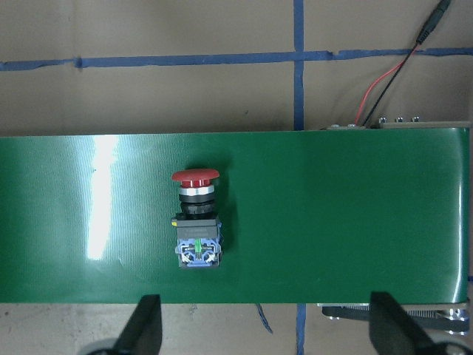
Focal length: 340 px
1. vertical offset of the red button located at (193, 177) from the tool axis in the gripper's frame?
4.4 cm up
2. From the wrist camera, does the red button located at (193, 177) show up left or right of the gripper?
left
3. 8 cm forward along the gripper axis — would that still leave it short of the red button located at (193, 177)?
yep
